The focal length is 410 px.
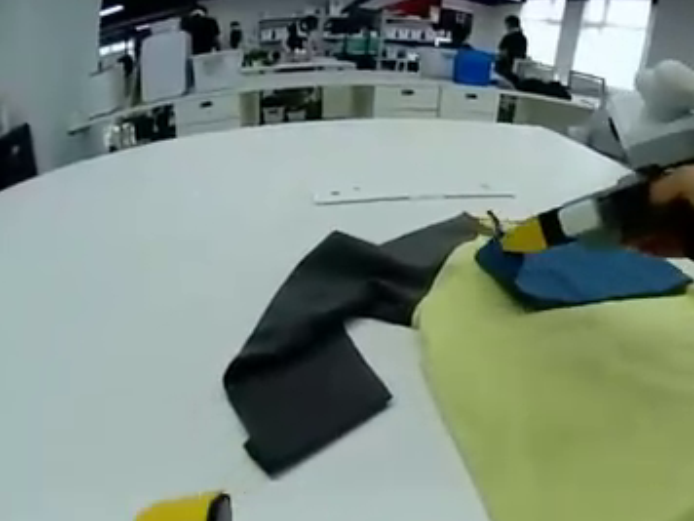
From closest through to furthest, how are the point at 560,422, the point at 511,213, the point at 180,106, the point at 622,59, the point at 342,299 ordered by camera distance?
1. the point at 560,422
2. the point at 342,299
3. the point at 511,213
4. the point at 180,106
5. the point at 622,59

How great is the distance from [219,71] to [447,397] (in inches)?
87.83

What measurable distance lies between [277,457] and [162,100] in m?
2.268

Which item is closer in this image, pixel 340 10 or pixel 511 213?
pixel 511 213

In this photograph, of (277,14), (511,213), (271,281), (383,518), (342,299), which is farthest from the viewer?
(277,14)

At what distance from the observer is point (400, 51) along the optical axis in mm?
5074

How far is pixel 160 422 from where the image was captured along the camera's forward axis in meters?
0.244

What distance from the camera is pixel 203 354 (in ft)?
0.988

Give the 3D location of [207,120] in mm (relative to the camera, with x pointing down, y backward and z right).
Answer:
(-757, -2055, -787)

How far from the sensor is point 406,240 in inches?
17.21

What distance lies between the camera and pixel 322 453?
220mm

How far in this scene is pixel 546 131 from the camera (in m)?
1.088

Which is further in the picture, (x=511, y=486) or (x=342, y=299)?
(x=342, y=299)

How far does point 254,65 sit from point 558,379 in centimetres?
502.0

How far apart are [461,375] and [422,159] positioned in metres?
0.542

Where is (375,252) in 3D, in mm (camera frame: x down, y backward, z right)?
(-7, -378, 26)

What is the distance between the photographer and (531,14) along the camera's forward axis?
560.4 cm

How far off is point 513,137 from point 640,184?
2.723ft

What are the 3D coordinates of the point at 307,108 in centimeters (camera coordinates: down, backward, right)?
(-169.4, -442.2, -52.7)

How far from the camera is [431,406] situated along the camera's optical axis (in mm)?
245

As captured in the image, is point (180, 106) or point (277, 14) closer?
point (180, 106)

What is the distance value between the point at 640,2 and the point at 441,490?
602.0 cm

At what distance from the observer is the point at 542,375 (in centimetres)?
25.5
